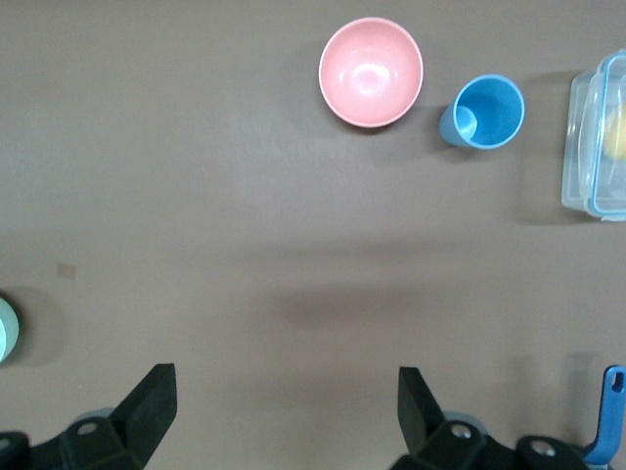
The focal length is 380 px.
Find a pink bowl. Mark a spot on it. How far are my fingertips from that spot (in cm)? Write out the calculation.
Where the fingertips would meet: at (290, 374), depth ≈ 16.4 cm
Pink bowl: at (370, 64), depth ≈ 52.6 cm
Ahead = object depth - fingertip depth = 52.6 - 16.4 = 36.2 cm
Right of the fingertips ≈ 8.7 cm
Down from the fingertips ≈ -30.0 cm
Straight-line distance = √(ahead² + right² + down²) = √(36.2² + 8.7² + (-30.0)²) = 47.8 cm
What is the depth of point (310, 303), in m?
0.59
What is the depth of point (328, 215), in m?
0.57
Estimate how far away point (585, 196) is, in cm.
49.2
